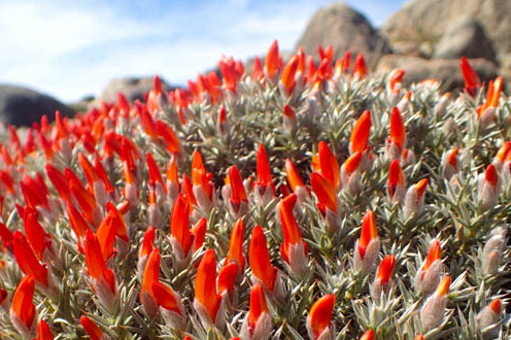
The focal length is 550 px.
Q: How long would the orange flower at (207, 285) be if I held it up to a ruler? Use inches.
A: ~0.9 inches.
Q: How far off is the orange flower at (207, 285) from whoever took this picture? Use inches.
A: ~7.0 inches.
